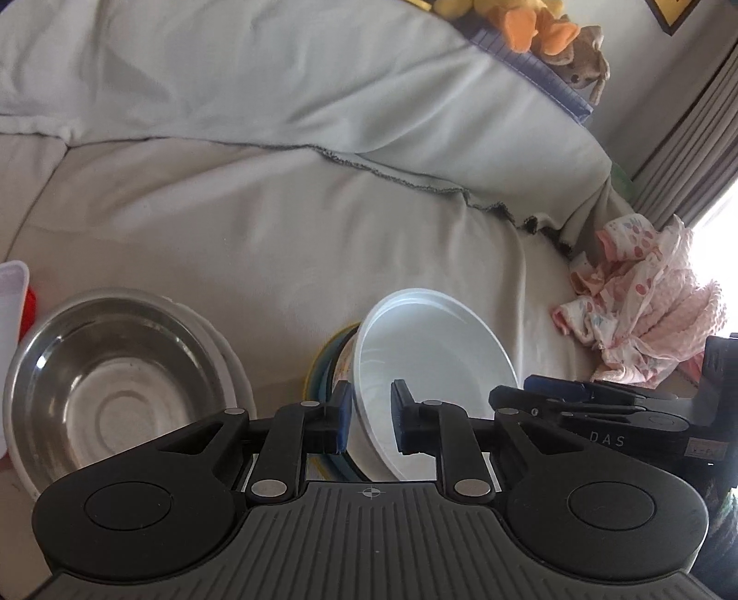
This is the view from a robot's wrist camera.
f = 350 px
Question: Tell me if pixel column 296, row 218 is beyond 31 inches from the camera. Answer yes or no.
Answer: No.

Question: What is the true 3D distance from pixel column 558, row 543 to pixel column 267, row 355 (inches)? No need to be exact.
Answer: 11

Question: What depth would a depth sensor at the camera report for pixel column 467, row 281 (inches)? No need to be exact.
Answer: 18

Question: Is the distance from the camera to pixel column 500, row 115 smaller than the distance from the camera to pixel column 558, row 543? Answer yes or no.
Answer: No.

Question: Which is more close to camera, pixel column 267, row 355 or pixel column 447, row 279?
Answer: pixel column 267, row 355

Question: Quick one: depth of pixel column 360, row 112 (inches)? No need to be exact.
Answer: 18

